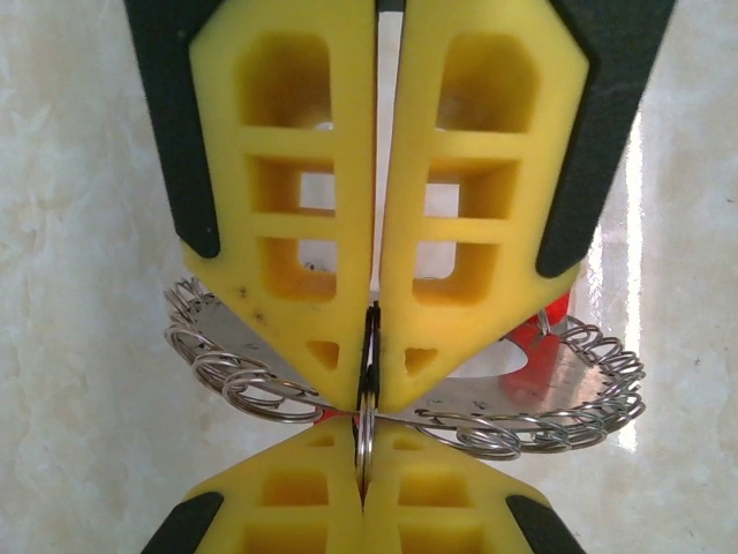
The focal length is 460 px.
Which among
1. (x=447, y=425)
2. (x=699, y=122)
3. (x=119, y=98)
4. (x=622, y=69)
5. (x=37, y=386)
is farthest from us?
(x=37, y=386)

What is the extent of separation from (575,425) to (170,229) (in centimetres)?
21.4

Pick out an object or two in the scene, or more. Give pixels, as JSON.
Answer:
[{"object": "keyring", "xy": [554, 392]}]

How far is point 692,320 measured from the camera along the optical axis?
0.666 feet

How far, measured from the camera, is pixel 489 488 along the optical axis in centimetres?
6.6

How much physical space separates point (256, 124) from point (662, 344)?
0.22 metres

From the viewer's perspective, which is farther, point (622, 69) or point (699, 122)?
point (699, 122)

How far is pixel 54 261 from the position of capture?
0.25m

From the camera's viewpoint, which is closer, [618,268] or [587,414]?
[587,414]

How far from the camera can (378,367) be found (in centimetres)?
7.0

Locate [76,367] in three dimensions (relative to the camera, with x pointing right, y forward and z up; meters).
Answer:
(-0.163, 0.257, -0.050)

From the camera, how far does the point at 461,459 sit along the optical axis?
7.4 centimetres

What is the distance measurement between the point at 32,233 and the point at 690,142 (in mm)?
338

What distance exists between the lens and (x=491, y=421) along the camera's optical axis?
3.65 inches

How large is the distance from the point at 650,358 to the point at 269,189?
21.0cm

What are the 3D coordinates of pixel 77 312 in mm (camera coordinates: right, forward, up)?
(-160, 254, -18)

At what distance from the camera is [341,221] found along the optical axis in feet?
0.19

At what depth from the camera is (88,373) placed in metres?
0.26
